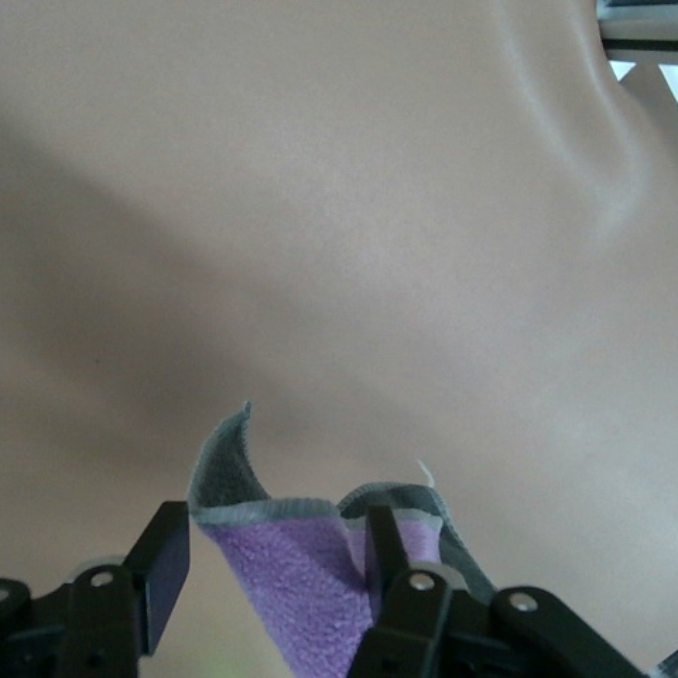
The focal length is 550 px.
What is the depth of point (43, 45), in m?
0.330
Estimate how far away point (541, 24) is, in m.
0.413
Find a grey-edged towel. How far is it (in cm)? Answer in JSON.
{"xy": [293, 579], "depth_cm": 20.0}
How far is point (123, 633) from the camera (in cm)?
9.6
